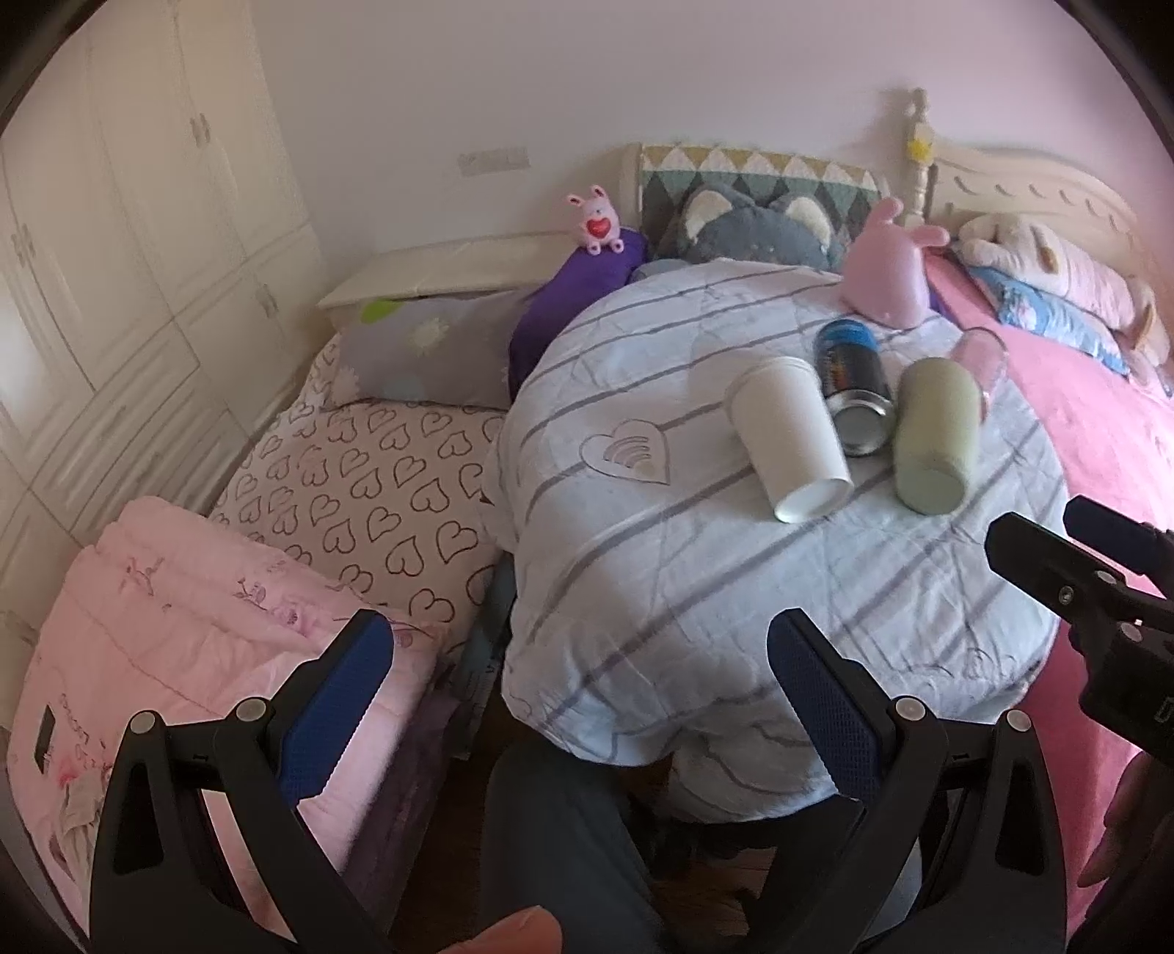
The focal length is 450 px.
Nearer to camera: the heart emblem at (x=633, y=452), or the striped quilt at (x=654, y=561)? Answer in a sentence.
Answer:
Looking at the heart emblem at (x=633, y=452) and the striped quilt, what sits nearer the lens is the striped quilt.
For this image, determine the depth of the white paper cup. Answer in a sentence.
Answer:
Measured from the camera, the white paper cup is 26.1 centimetres away.
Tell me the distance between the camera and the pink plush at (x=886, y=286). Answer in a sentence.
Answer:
The camera is separated from the pink plush at (x=886, y=286) by 38.4 centimetres.
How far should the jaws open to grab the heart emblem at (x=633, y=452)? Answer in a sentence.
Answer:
The estimated width of the heart emblem at (x=633, y=452) is 6.3 centimetres.
